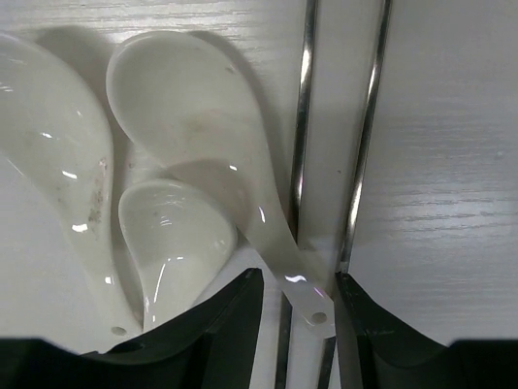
Q: Tell me how much farther the gripper must advance to line up with the white spoon @ (x=54, y=130). Tell me briefly.
A: 0.028 metres forward.
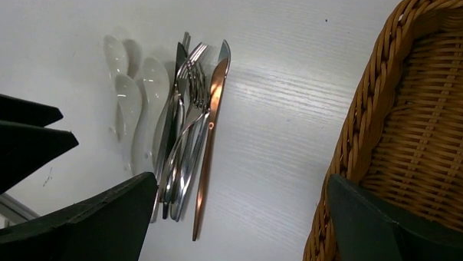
Q: Tell me how much farther the gripper must advance to line up with the wicker tray @ (x=415, y=142). Tell me briefly.
A: 0.076 metres forward.
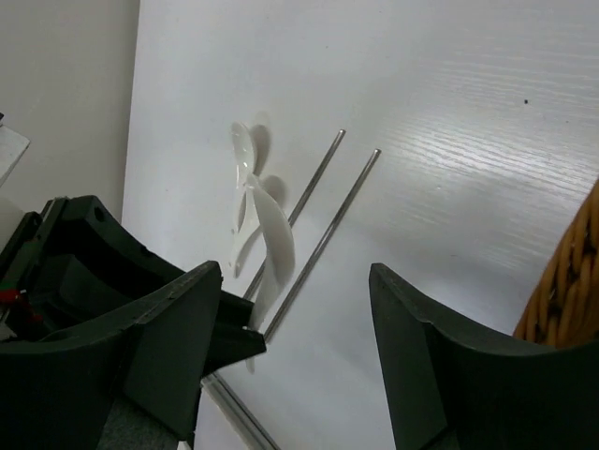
Q: Tell me how much farther the gripper must advance to line up with the silver stick @ (x=313, y=260). Tell me briefly.
A: 0.105 metres forward.
